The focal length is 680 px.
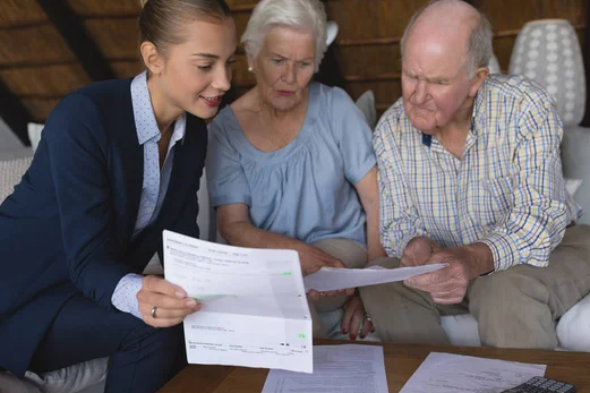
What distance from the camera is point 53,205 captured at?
1.52m

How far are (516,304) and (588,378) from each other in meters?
0.40

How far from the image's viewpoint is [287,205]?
2.16m

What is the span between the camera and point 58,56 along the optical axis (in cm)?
452

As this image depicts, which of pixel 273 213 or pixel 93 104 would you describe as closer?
pixel 93 104

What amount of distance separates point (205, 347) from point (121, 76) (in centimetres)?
374

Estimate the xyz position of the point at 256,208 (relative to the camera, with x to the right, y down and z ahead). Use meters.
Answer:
(-0.12, 0.04, 2.16)

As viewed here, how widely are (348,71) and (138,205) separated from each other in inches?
112

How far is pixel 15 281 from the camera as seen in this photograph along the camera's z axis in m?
1.48

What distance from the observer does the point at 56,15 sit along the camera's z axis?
13.5 ft

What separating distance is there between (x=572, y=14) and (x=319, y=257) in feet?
8.17

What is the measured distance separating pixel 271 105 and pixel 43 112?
11.3ft

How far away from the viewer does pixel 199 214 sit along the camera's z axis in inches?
90.5

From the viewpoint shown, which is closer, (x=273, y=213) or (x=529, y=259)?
(x=529, y=259)

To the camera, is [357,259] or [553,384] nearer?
[553,384]

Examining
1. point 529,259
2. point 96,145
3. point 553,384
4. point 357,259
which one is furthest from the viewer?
point 357,259

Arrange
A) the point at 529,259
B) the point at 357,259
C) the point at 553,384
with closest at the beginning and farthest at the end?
the point at 553,384 → the point at 529,259 → the point at 357,259

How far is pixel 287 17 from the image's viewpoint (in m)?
2.03

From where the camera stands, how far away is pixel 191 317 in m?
1.24

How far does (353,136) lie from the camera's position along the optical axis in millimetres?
2150

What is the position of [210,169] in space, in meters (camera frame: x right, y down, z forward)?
(-0.27, -0.09, 2.16)

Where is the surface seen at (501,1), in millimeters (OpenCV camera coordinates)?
(1104, -1043, 3635)

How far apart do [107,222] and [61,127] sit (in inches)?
8.6
